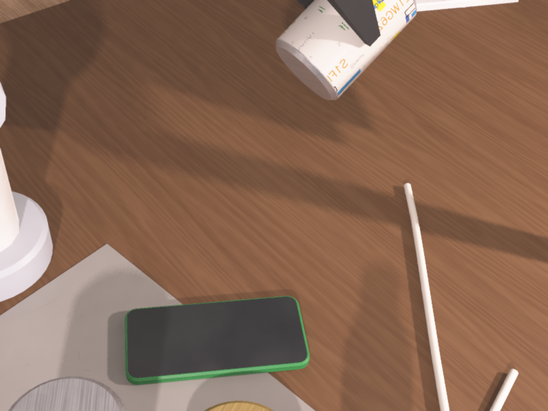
From where this photo was taken, how far away is the phone at pixel (x=214, y=340)?
1: 109.4 centimeters
2: 60.7 centimeters
3: 355.0 centimeters
4: 197.1 centimeters
2
So how much further back is pixel (x=312, y=339) than pixel (x=87, y=381), then?
1: 3.7 centimeters
2: 7.8 centimeters
3: 16.5 centimeters
3
Let me know the depth of pixel (x=362, y=88).
1: 87.7 centimeters
2: 51.9 centimeters
1
In the actual world, the phone at pixel (x=214, y=340) is how far from pixel (x=312, y=339)?
1: 12.9 centimeters
2: 8.1 centimeters
2
Of pixel (x=398, y=132) and pixel (x=516, y=378), is the latter farther from the camera?
1: Yes
2: No
2
Which is closest to the camera between pixel (x=394, y=127) and pixel (x=410, y=23)?
1: pixel (x=410, y=23)
2: pixel (x=394, y=127)
2
